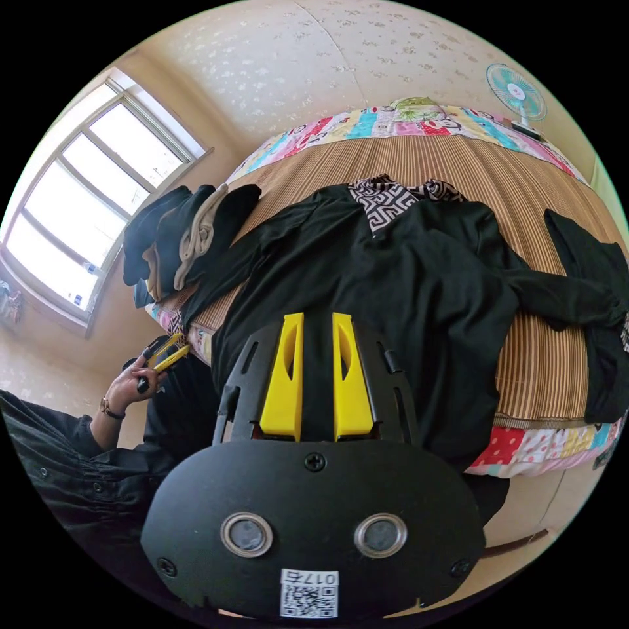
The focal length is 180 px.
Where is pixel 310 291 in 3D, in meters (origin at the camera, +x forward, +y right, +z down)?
(0.278, -0.008, -0.046)

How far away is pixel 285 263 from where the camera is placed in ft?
1.006

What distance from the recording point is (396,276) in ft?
0.725

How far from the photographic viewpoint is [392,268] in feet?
0.743

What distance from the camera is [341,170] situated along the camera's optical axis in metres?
0.401

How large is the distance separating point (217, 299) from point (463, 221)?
1.563 feet

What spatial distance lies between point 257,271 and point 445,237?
0.311 meters

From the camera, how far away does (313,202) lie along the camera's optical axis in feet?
1.180

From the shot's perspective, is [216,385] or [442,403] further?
[216,385]

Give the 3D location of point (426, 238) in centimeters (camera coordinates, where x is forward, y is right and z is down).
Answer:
(20.4, 14.7, -10.9)

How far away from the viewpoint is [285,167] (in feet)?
1.836

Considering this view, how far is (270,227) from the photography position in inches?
14.87

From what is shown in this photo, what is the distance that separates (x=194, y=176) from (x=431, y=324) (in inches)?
73.09

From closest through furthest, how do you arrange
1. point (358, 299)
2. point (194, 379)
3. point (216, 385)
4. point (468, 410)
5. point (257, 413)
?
point (257, 413), point (468, 410), point (358, 299), point (216, 385), point (194, 379)

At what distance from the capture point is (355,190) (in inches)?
12.80

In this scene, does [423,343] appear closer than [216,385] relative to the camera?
Yes

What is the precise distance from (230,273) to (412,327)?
365 millimetres

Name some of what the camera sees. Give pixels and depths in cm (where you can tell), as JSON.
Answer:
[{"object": "window", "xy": [86, 196]}, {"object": "black long sleeve", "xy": [406, 288], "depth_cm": 20.7}, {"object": "bed", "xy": [544, 367]}, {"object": "small fan", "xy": [517, 92]}]
